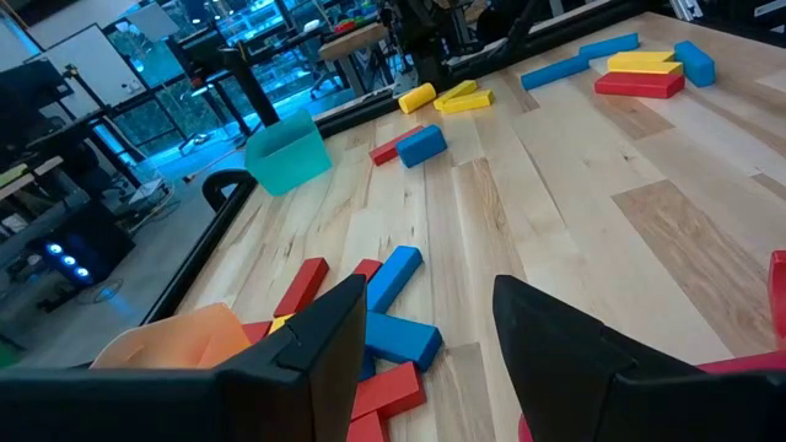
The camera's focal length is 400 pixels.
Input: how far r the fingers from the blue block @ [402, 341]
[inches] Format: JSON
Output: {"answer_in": 7.4}
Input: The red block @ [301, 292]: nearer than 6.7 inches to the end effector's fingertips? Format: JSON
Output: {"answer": false}
